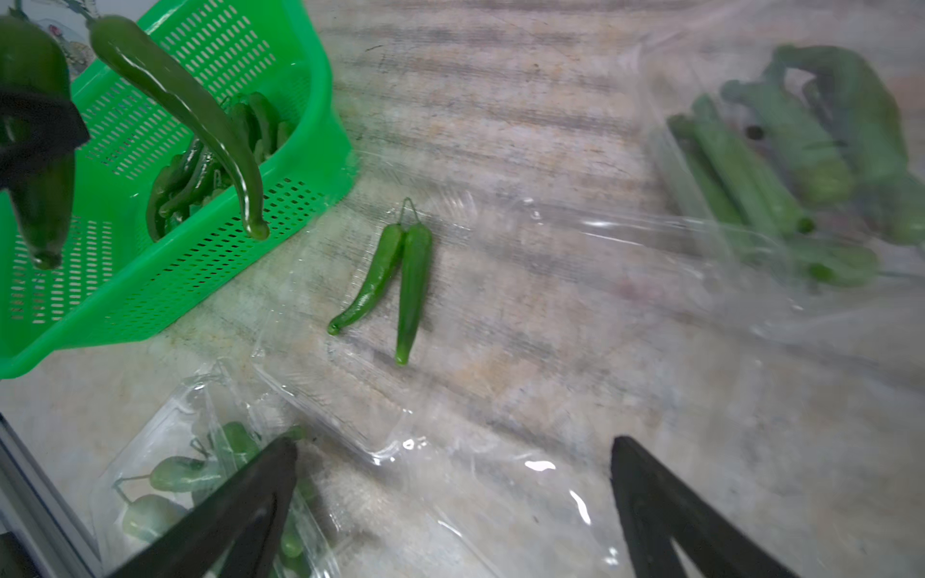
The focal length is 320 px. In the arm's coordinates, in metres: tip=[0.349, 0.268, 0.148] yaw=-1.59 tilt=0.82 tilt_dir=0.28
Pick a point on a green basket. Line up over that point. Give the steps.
Green basket: at (126, 283)
Spot straight below the gripper: (515, 421)
Offset right in the picture ≈ -0.268 m
Offset up in the picture ≈ 0.087 m
Picture right, in the arm's axes = (cos(yaw), sin(yaw)) = (cos(-1.59), sin(-1.59)) = (-0.019, -1.000)
Picture up, in the arm's axes = (-sin(yaw), cos(yaw)) = (1.000, -0.019)
Move = offset right × picture right + offset up × picture up = -0.268 × (-0.019, -1.000) + 0.087 × (1.000, -0.019) = (0.092, 0.266) m
Target = tip + move = (0.349, 0.268) + (0.092, 0.266) = (0.441, 0.534) m
Length of the move = √(0.092² + 0.266²) = 0.281 m
Lined up before moving (within 0.02 m)? 0.281 ≥ 0.02, so no
